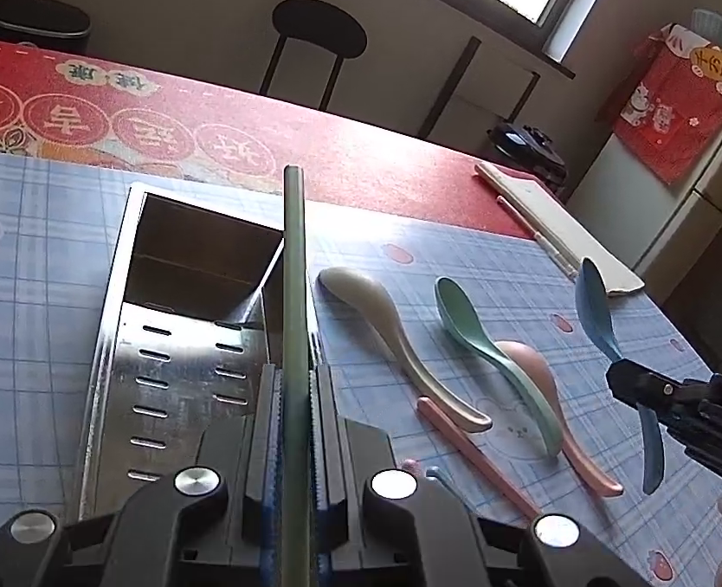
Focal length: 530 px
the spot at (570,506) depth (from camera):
29.4 centimeters
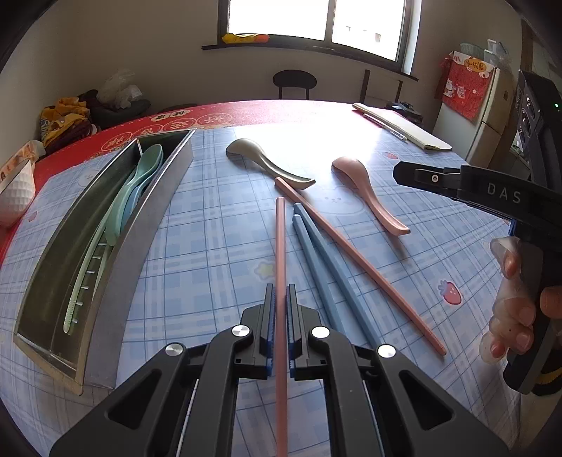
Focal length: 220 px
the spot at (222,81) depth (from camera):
93.7 centimeters
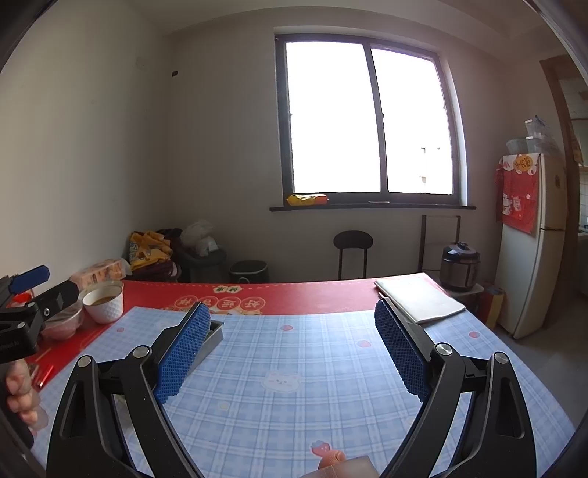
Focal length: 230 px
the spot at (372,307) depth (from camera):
55.6 centimeters
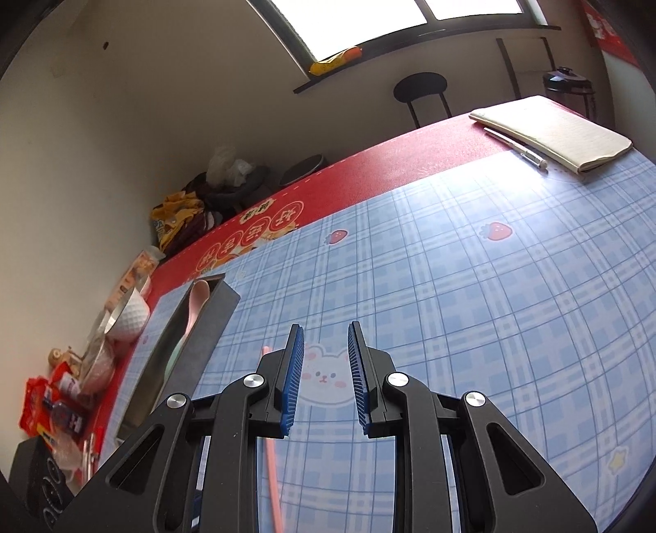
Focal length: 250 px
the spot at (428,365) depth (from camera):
14.7 centimeters
